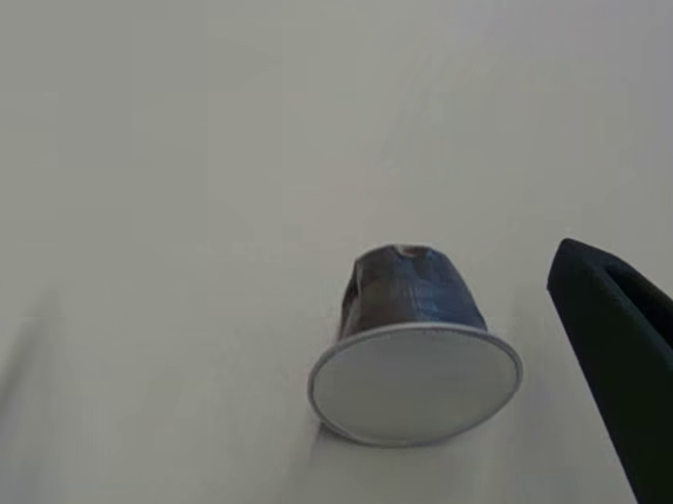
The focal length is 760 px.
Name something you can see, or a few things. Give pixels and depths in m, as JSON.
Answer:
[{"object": "white table", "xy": [160, 101], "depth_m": 0.195}, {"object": "coffee capsule", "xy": [416, 353], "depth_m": 0.125}]

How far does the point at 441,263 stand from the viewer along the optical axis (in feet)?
0.461

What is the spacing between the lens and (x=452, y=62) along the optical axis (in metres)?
0.209

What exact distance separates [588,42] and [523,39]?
0.055 ft

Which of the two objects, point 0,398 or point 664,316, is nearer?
point 664,316

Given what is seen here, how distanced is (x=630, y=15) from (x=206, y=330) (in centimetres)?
14.5

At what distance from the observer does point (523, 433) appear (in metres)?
0.161

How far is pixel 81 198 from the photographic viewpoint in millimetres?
179

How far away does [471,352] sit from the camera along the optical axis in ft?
0.414

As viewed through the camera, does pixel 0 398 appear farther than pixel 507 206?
No

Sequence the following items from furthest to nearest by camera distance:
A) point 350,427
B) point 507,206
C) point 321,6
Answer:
point 321,6
point 507,206
point 350,427

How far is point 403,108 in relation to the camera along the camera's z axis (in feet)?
0.656

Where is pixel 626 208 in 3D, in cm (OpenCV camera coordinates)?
(6.7, -1.0, 19.0)

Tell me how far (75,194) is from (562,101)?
12.5 cm

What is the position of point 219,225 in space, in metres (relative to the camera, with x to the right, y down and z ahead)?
(-0.028, -0.006, 0.178)

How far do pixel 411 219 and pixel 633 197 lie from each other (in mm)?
53

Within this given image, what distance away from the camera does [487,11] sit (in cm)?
21.9

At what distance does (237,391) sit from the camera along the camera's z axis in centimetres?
15.9
